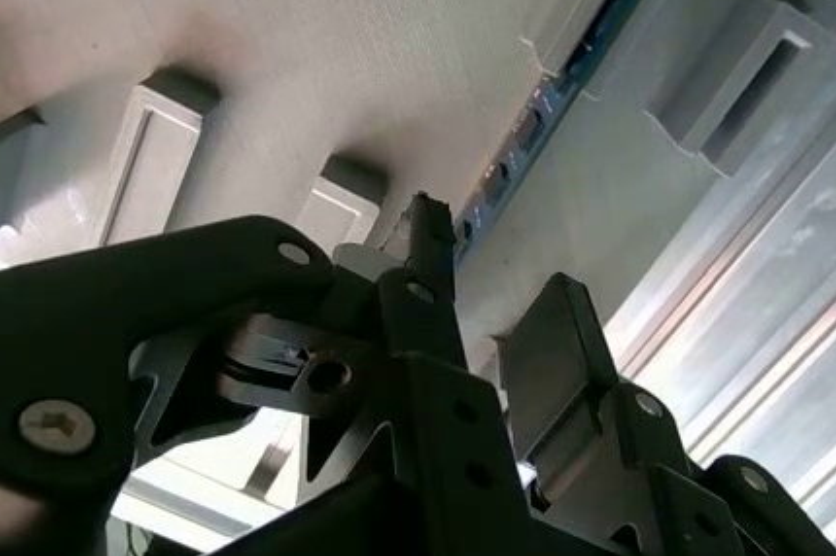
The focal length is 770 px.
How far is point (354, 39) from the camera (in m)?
0.18
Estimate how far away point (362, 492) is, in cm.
8.3
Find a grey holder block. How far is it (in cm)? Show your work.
Location: (164, 119)
Edges: (115, 148), (183, 176)
Span in the image = √((183 − 115)² + (176 − 148)²) = 74 px
Physical span ≈ 1.7 cm
Depth = focal length × physical span ÷ span in the image = 770 × 1.7 ÷ 74 = 17.7 cm
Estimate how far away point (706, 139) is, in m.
0.17
